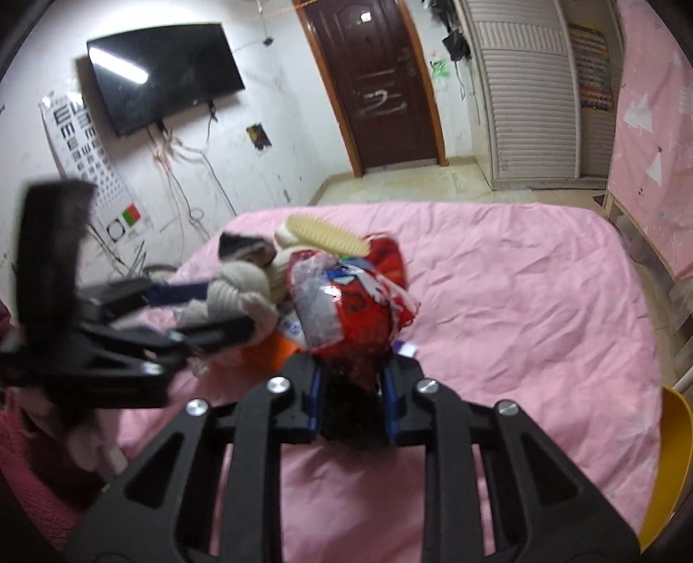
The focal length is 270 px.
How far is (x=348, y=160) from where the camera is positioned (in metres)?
2.420

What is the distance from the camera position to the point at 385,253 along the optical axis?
0.224 meters

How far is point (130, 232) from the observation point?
76.4 centimetres

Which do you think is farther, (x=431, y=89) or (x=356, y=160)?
(x=356, y=160)

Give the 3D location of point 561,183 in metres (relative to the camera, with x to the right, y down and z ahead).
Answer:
(1.550, -0.662, 1.432)

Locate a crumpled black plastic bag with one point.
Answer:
[351, 416]

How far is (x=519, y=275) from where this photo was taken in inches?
7.19

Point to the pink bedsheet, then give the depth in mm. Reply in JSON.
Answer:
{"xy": [520, 312], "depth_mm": 160}

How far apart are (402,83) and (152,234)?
7.031ft

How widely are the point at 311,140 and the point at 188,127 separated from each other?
1471 mm

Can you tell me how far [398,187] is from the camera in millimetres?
2115

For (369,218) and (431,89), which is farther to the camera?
(431,89)

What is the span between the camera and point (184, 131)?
0.985 metres

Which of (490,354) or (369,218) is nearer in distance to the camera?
(490,354)

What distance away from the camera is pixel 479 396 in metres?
0.125

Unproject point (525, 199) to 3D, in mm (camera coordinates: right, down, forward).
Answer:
(1198, -506, 1499)

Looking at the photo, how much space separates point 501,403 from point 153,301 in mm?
218

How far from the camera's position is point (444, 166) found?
2.188 meters

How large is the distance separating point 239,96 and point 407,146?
1.524m
